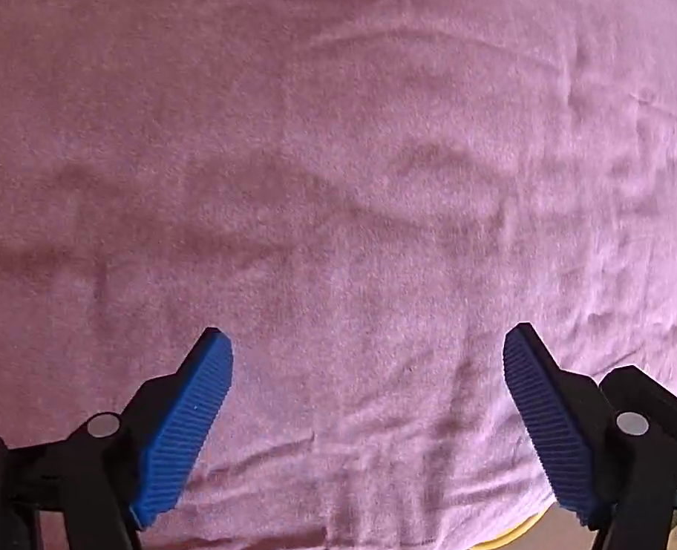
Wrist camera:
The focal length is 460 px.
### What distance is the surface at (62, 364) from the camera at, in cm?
about 20.0 centimeters

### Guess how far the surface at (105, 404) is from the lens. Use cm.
about 20.8 centimeters

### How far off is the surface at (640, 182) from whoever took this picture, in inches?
about 13.6 inches

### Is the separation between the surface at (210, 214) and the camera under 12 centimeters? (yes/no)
no

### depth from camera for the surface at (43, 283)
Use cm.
about 19.5 centimeters

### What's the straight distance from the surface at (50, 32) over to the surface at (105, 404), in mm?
about 196 millimeters

